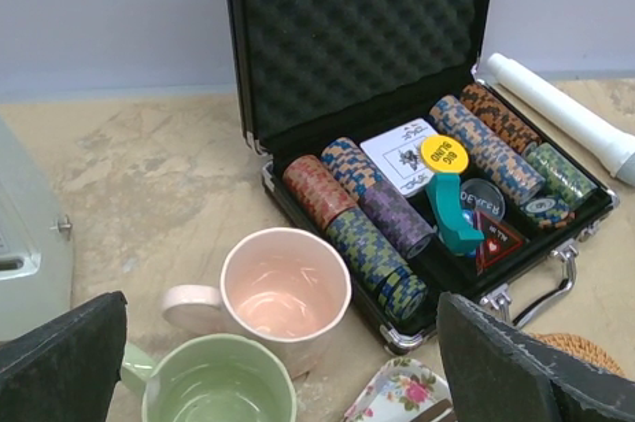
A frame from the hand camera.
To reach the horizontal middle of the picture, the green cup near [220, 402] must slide right.
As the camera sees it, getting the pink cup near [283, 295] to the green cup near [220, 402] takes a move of 0.042 m left, 0.068 m down and 0.056 m back.
